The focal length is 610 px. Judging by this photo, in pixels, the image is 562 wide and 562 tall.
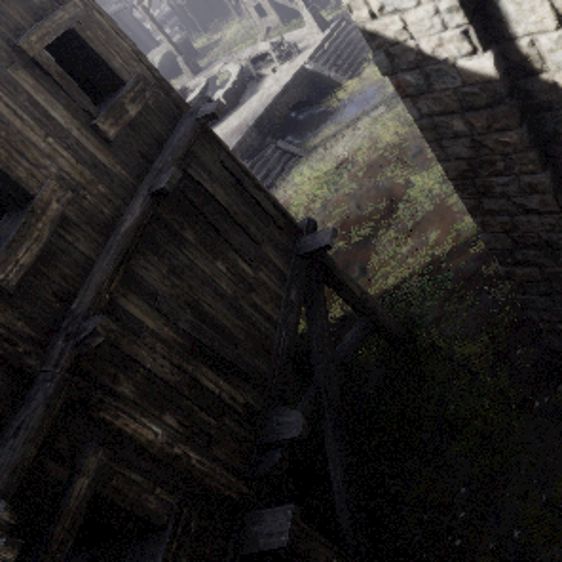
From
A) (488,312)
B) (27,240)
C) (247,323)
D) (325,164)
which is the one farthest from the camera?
(325,164)

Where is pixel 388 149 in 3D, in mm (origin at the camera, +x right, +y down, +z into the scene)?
(3514, -4292, 18938)

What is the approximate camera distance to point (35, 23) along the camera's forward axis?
282 inches

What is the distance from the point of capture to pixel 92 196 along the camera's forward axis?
23.1 ft

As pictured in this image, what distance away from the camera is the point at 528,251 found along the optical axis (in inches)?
303

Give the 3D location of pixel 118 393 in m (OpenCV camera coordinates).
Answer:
(-1.53, 1.06, 6.50)

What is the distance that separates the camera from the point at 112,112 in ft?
24.9

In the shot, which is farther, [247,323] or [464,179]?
[247,323]

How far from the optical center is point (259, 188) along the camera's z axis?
32.3 feet

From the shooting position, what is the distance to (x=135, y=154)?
784cm

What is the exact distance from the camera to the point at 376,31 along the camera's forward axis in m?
6.15

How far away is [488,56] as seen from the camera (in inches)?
221

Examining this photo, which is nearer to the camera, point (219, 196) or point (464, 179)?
point (464, 179)

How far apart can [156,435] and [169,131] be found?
4093 mm

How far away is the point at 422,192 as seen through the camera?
16.9 m

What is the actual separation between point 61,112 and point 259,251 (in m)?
3.41

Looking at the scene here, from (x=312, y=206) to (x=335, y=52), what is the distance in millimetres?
9702

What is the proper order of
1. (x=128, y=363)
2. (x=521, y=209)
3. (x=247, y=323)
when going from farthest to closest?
(x=247, y=323)
(x=521, y=209)
(x=128, y=363)

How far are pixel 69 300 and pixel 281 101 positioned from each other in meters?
19.1

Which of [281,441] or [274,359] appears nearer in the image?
[281,441]

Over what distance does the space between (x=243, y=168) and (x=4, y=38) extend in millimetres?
3822

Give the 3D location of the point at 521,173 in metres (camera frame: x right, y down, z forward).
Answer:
(2.81, -1.25, 6.65)

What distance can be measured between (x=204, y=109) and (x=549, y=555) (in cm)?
780
